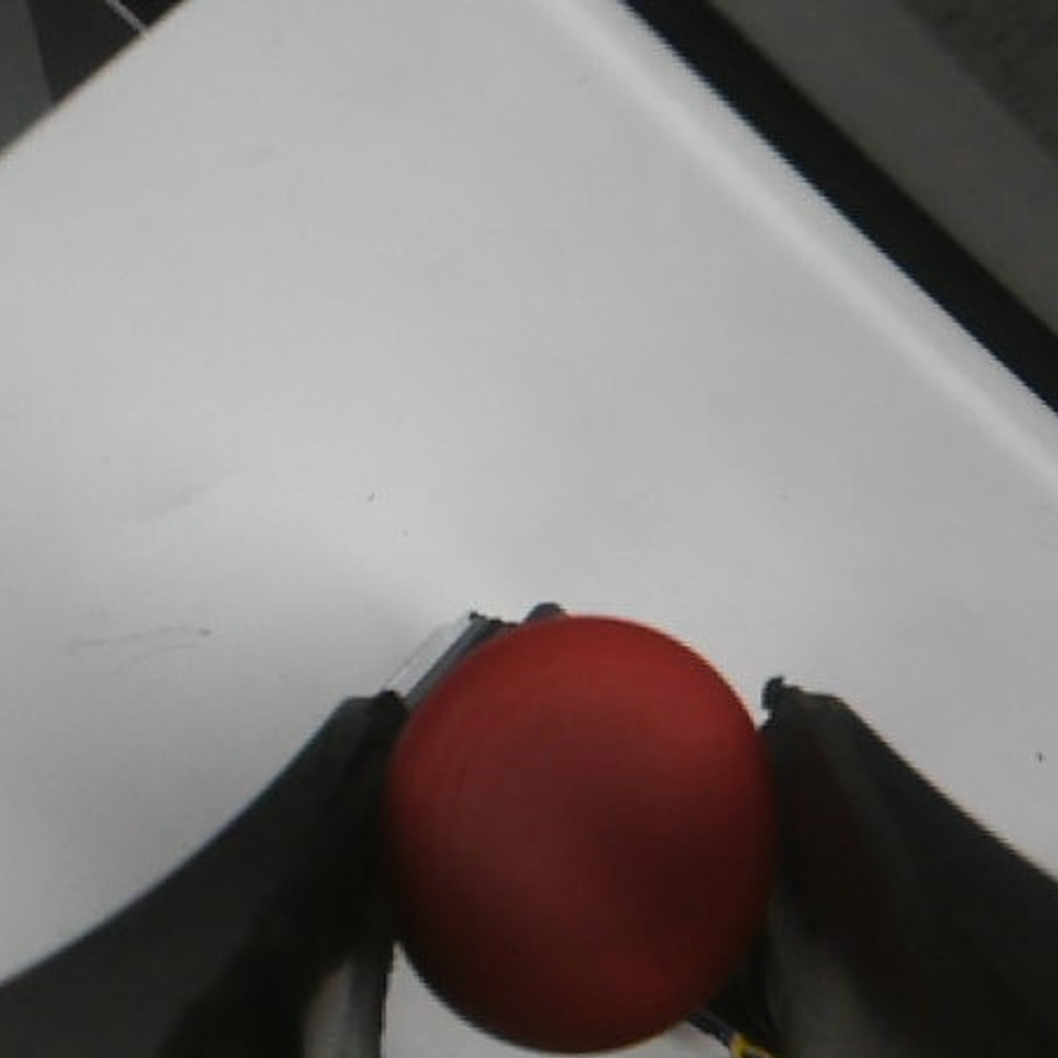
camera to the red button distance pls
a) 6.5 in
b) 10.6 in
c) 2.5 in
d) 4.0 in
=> d)
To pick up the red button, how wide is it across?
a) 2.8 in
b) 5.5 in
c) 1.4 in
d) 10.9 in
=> c)
